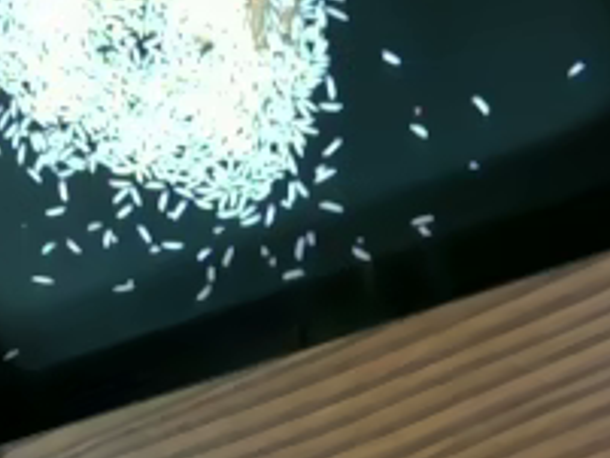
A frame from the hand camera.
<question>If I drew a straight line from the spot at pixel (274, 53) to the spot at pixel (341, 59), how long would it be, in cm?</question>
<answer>2.0 cm</answer>
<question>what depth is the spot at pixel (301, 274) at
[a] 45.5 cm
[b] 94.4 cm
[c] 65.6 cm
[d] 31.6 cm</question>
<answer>[d]</answer>
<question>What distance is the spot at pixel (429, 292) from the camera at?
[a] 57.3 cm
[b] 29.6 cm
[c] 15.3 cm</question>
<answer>[b]</answer>
